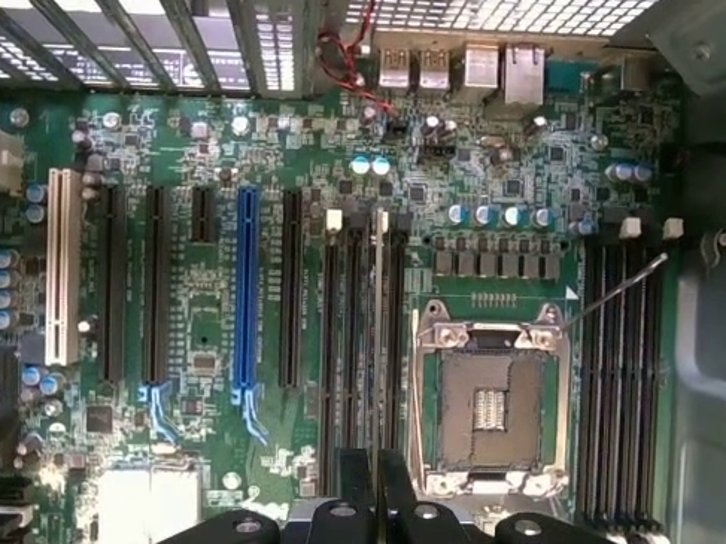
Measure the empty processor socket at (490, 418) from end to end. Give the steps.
Real span ≈ 5.5 cm
Endpoints: (489, 468), (492, 353)
Span in pixels = √((492 - 489)² + (468 - 353)²) = 115 px
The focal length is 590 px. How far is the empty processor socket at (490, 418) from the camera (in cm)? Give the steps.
Depth = focal length · real span / span in pixels = 590 · 5.5 / 115 = 28.2 cm
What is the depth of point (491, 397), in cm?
27.8
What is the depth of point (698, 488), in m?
0.27
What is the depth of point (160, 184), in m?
0.27
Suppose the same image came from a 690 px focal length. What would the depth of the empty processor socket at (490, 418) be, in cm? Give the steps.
Depth = focal length · real span / span in pixels = 690 · 5.5 / 115 = 33.0 cm
